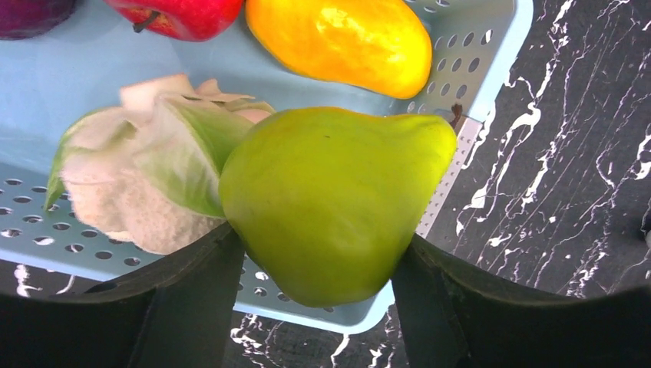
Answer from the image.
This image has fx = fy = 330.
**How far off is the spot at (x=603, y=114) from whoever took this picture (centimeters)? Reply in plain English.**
Along the camera's viewing axis, the spot at (x=603, y=114) is 27.2 cm out.

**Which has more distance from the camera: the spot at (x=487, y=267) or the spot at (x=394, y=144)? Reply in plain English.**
Of the spot at (x=394, y=144) and the spot at (x=487, y=267), the one sitting further away is the spot at (x=487, y=267).

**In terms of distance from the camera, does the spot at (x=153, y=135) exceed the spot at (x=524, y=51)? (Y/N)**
N

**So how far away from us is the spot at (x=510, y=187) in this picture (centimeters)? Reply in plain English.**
In camera coordinates, the spot at (x=510, y=187) has a depth of 28.3 cm.

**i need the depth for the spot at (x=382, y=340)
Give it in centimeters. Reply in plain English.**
From the viewpoint of this photo, the spot at (x=382, y=340) is 31.8 cm away.

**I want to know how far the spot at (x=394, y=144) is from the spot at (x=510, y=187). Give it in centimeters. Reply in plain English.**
The spot at (x=394, y=144) and the spot at (x=510, y=187) are 21.9 cm apart.

